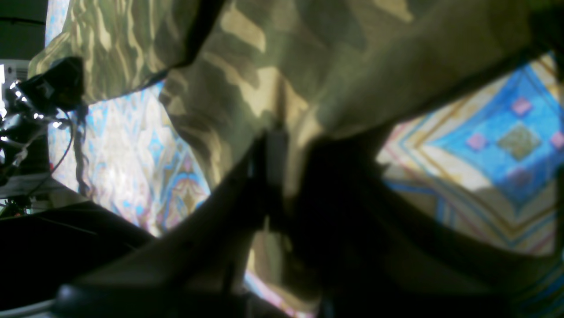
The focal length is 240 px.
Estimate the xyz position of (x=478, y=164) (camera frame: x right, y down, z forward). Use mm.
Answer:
(54, 1, 66)

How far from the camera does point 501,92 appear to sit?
0.198 feet

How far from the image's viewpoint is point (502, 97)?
0.06 meters

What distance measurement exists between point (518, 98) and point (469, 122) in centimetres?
1.1

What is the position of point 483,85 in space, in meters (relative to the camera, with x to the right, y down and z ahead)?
(0.051, -0.019, 0.061)

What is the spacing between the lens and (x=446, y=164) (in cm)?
7.1

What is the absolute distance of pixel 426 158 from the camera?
0.07 meters

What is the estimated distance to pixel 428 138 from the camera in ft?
0.23

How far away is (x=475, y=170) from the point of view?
66 millimetres

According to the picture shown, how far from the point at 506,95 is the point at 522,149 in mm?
14

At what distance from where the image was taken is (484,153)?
6.4 centimetres

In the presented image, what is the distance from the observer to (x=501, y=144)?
0.203 ft

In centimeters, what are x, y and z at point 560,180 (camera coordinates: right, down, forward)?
(6.6, 0.5, 5.6)

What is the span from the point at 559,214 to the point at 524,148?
0.70 inches

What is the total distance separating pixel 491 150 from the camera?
6.3cm
